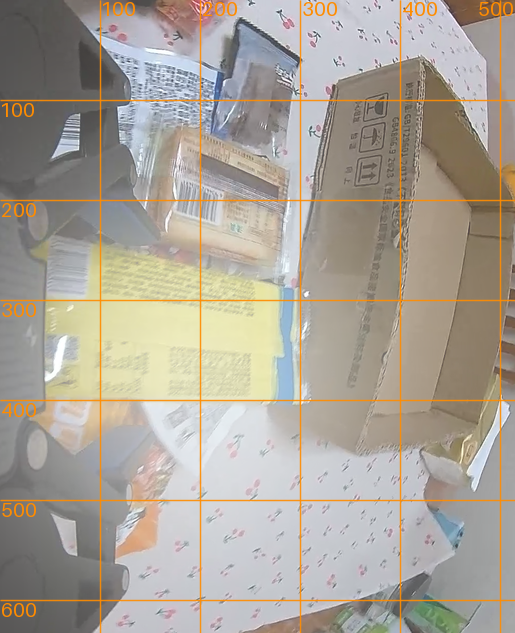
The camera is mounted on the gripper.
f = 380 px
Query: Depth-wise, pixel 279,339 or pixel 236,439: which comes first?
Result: Pixel 279,339 is the nearer one.
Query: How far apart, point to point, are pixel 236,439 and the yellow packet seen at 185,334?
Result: They're about 4.1 inches apart.
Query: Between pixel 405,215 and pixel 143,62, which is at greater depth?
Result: Probably pixel 405,215.
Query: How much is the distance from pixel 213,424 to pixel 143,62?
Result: I get 7.7 inches.
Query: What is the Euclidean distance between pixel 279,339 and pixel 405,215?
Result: Estimated: 3.8 inches.
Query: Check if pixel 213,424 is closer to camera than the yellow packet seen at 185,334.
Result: no
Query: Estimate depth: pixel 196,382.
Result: Pixel 196,382 sits about 6.8 inches away.
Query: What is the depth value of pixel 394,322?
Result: Looks like 7.6 inches.
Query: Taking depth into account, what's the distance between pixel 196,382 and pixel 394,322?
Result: About 4.1 inches apart.
